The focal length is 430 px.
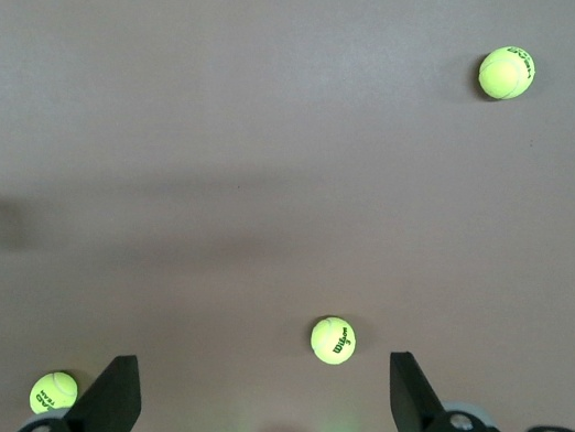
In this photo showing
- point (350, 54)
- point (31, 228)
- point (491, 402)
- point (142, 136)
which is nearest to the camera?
point (350, 54)

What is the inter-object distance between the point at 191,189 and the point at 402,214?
12.58 inches

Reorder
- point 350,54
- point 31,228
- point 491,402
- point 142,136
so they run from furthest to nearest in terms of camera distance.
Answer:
point 491,402
point 31,228
point 142,136
point 350,54

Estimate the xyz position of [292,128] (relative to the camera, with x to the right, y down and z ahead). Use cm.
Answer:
(0.7, -12.7, 61.3)

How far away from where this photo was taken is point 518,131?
60.1 centimetres

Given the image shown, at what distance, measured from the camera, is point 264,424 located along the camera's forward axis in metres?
0.739

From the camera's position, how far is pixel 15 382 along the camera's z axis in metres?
0.735

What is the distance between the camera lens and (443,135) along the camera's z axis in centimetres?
60.6

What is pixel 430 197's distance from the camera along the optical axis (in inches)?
24.80

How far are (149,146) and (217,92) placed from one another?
0.129 m

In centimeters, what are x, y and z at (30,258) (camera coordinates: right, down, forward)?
(-40.7, 6.7, 67.8)

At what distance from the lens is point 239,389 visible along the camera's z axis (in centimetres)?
72.3

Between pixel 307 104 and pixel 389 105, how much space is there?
11.6cm

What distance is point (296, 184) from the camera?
633 millimetres

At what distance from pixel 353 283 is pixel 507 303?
0.246 metres

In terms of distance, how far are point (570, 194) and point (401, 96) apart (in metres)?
0.293

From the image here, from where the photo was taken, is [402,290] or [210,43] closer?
[210,43]

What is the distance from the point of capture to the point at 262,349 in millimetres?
703

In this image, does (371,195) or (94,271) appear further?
(94,271)

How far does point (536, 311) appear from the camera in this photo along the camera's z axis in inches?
26.33

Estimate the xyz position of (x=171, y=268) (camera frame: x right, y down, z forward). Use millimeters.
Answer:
(-182, 82, 674)

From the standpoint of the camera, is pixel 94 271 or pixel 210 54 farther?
pixel 94 271

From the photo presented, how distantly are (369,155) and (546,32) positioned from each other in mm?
291
